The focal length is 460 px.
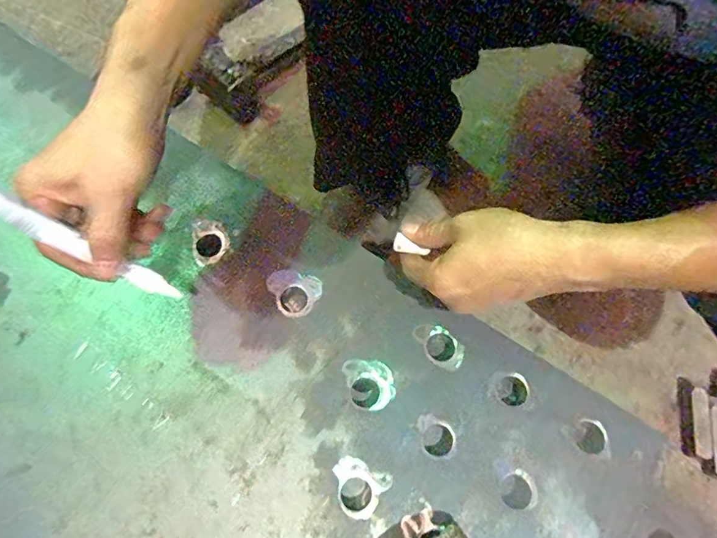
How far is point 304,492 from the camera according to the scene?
1.180ft

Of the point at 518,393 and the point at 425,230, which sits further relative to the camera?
the point at 518,393

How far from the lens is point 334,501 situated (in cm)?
35.9

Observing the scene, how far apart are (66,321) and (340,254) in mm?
255

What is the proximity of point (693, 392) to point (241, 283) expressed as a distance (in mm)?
531

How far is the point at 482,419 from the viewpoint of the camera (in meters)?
0.384

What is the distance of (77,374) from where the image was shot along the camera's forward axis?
38.9 centimetres

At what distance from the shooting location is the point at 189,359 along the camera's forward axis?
39.5 cm

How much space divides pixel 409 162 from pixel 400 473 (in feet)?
0.873

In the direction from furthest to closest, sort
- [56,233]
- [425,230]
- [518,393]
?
[518,393]
[425,230]
[56,233]

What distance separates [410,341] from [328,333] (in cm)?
7.4

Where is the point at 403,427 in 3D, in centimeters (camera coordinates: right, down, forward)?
(3.7, 13.2, 38.2)

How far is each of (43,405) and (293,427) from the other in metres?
0.214

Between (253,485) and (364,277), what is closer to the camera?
(253,485)

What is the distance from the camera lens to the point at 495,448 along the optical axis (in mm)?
378

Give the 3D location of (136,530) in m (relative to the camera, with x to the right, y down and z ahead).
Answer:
(-0.170, 0.200, 0.345)

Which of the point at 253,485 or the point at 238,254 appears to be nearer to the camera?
the point at 253,485

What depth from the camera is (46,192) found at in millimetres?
266

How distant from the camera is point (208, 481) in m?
0.360

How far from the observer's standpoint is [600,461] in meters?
0.377

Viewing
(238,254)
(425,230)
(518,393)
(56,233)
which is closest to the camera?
(56,233)

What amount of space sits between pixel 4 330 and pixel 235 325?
0.679 ft

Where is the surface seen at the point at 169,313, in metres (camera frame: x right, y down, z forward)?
(-0.172, 0.040, 0.408)
